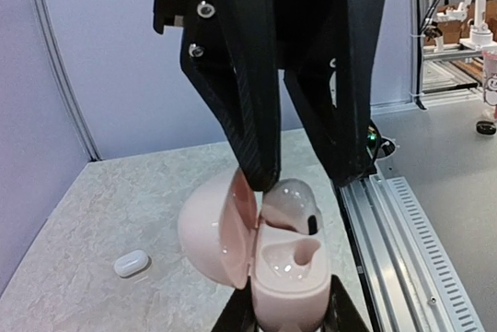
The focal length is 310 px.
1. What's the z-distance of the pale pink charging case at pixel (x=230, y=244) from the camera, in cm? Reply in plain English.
The depth of the pale pink charging case at pixel (x=230, y=244) is 7.3 cm.
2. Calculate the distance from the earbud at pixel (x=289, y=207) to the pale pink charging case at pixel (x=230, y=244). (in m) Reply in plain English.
Measured in 3D, the distance from the earbud at pixel (x=289, y=207) to the pale pink charging case at pixel (x=230, y=244) is 0.023 m.
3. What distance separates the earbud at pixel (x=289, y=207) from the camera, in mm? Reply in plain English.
The camera sees the earbud at pixel (x=289, y=207) at a depth of 90 mm.
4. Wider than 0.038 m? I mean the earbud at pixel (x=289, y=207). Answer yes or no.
no
